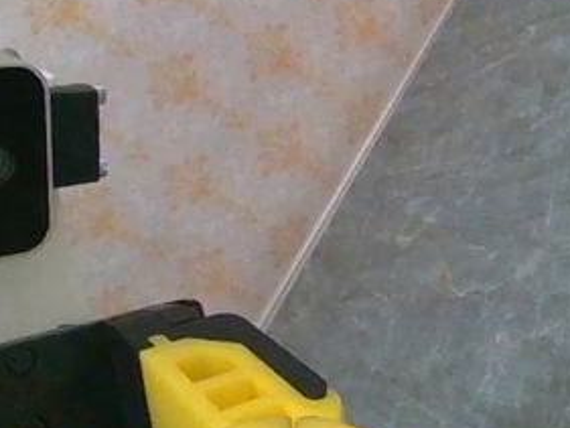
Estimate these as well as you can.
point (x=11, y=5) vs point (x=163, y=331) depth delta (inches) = 18.9
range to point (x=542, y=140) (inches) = 20.0
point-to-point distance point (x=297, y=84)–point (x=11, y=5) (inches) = 10.4
